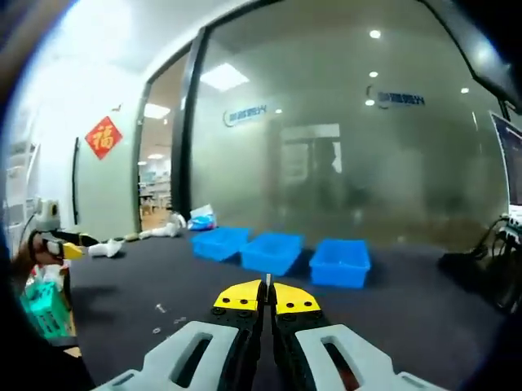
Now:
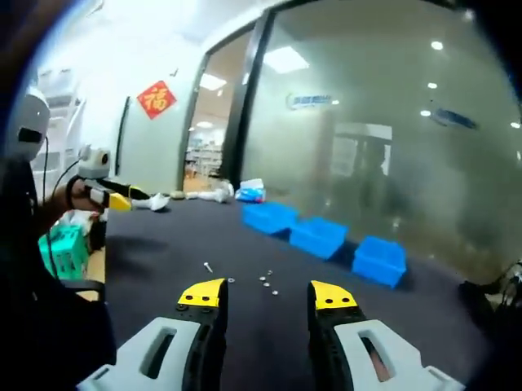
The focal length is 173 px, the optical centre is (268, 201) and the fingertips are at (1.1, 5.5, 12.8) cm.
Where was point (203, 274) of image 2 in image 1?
[161, 316]
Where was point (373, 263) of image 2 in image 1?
[333, 268]
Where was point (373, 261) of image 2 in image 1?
[332, 266]
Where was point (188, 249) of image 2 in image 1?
[145, 292]
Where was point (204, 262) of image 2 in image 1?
[157, 304]
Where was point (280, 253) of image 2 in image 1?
[234, 279]
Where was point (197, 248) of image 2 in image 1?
[154, 290]
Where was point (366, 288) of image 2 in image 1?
[330, 297]
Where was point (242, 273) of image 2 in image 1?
[196, 309]
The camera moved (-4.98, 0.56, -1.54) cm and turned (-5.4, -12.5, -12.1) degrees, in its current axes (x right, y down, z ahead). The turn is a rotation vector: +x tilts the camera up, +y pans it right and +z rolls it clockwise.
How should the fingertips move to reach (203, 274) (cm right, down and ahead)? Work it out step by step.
In image 1: (161, 316)
Lens distortion: too large to triangulate
Depth ≈ 25.3 cm
Right of the camera ≈ -10.8 cm
Down from the camera ≈ 12.2 cm
Offset = (right, down, depth) - fingertips = (-10.8, 12.2, 25.3) - (1.1, 5.5, 12.8) = (-11.9, 6.7, 12.5) cm
Would the fingertips close on that exact spot? no
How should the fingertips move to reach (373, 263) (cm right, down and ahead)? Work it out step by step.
In image 1: (333, 268)
Lens distortion: too large to triangulate
Depth ≈ 28.8 cm
Right of the camera ≈ 21.3 cm
Down from the camera ≈ 12.6 cm
Offset = (right, down, depth) - fingertips = (21.3, 12.6, 28.8) - (1.1, 5.5, 12.8) = (20.2, 7.1, 16.0) cm
Would the fingertips close on that exact spot? no
